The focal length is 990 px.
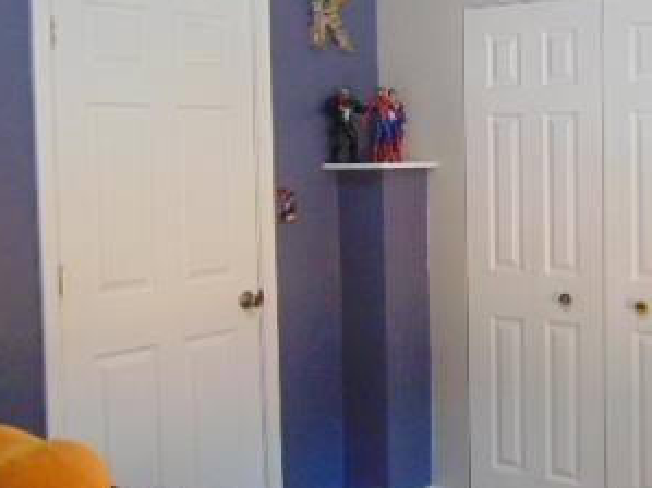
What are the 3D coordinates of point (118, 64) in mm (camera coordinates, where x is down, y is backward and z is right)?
(-555, -3118, -627)

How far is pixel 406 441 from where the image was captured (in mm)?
3897

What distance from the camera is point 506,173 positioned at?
3618mm

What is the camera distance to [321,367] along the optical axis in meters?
3.87

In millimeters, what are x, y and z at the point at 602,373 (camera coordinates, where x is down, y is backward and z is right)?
(465, -3452, 987)

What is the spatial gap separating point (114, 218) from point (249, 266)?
1.90 feet

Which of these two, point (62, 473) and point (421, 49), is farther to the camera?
point (421, 49)

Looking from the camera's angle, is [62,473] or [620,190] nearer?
[62,473]

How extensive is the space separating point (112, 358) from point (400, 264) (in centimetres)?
116

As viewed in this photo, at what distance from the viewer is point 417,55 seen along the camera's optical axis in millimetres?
3828

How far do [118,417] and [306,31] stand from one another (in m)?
1.50

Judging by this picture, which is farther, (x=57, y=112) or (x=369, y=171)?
(x=369, y=171)

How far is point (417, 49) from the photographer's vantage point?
383 cm

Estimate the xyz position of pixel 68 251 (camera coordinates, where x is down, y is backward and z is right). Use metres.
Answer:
(0.02, -3.03, -0.74)

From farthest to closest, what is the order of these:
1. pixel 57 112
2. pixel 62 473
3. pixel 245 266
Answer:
pixel 245 266
pixel 57 112
pixel 62 473

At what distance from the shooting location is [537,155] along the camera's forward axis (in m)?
3.52

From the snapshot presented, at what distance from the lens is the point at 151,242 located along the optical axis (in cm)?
325

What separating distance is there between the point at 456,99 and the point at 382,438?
52.7 inches

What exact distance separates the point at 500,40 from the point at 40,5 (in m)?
1.60

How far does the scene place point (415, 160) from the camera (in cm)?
392

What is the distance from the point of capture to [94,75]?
3056 millimetres

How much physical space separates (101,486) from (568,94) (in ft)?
7.33

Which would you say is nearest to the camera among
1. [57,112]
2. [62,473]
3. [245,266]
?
[62,473]
